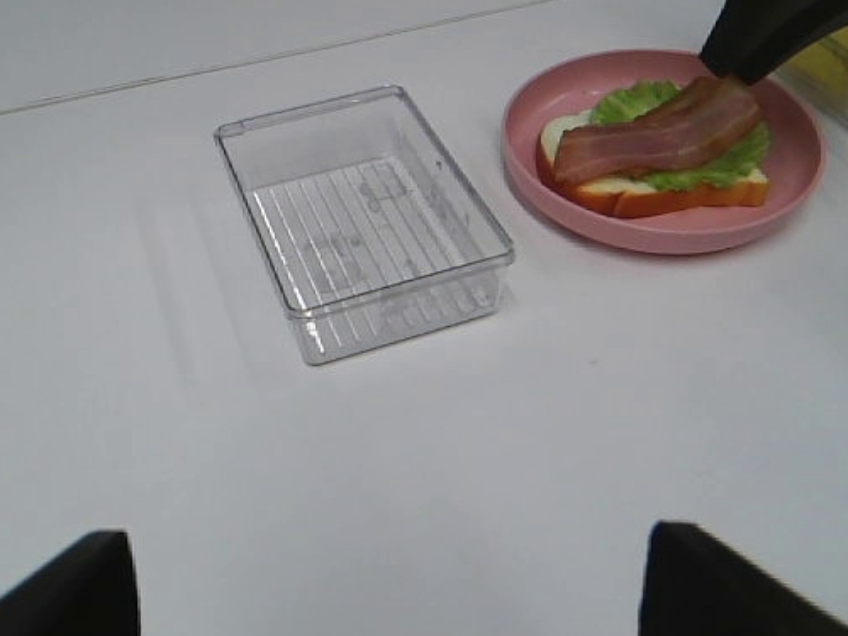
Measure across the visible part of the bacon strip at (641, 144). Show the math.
Real span ≈ 13.6 cm
Edges: (554, 177), (756, 101)
Span in the image = √((756 − 554)² + (177 − 101)²) = 216 px
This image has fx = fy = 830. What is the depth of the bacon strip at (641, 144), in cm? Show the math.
Distance = focal length × real span / span in the image = 830 × 13.6 / 216 = 52.3 cm
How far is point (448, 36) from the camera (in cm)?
71.6
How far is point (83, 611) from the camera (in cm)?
10.0
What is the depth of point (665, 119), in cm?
55.6
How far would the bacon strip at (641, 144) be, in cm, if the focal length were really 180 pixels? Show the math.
Distance = focal length × real span / span in the image = 180 × 13.6 / 216 = 11.3 cm
